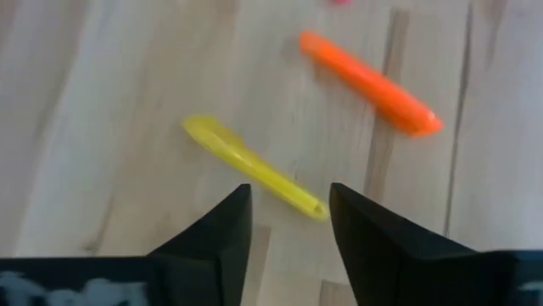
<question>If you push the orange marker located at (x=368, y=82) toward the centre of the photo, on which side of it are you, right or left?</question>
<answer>Right.</answer>
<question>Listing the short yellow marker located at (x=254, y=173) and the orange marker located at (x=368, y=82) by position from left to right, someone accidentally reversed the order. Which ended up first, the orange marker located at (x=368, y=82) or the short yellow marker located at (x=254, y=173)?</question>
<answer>The orange marker.</answer>
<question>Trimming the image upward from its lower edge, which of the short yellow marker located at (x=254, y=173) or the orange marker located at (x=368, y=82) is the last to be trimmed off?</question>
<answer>The orange marker.</answer>
